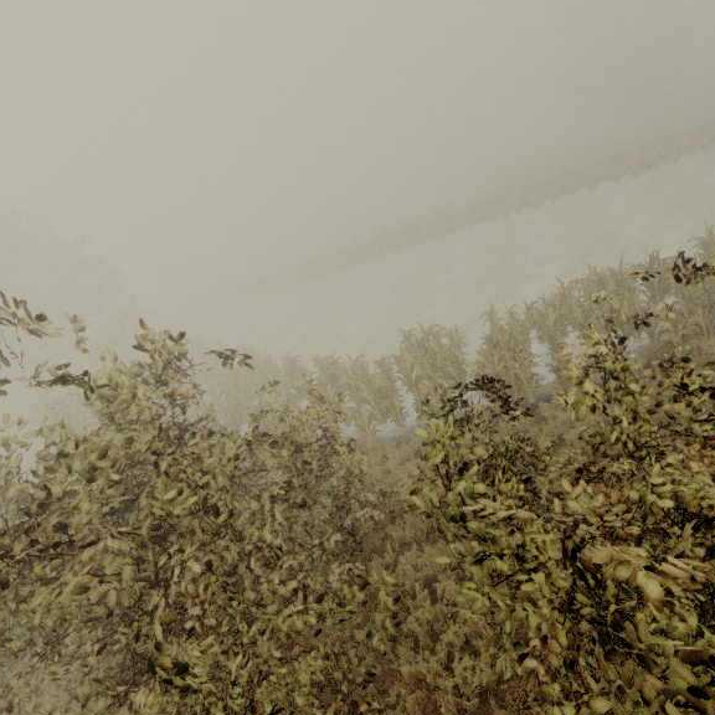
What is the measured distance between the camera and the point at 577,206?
93.5ft

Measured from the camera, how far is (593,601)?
276 centimetres

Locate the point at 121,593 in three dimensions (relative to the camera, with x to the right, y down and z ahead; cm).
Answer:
(-231, 230, 403)

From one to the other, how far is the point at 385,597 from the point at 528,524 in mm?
3371

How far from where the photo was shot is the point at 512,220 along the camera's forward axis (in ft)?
107

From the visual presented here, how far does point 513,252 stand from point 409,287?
717 centimetres

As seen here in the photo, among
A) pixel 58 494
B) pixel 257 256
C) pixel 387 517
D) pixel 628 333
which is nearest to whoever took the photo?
pixel 58 494

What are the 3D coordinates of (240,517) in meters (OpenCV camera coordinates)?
(-1.65, 2.24, 5.72)

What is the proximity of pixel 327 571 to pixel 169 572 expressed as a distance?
4310 millimetres

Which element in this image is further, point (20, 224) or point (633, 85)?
point (633, 85)

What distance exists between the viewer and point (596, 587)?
9.12ft

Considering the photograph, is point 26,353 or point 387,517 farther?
point 26,353

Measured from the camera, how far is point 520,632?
6.04m

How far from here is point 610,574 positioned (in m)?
1.67

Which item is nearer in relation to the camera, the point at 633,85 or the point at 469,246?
the point at 469,246

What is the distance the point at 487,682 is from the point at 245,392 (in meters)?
14.6

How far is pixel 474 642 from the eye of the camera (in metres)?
6.25

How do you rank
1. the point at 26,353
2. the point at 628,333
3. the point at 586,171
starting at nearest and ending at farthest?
the point at 628,333
the point at 26,353
the point at 586,171

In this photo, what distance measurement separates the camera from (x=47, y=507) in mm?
3780

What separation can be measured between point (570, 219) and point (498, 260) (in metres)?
6.62
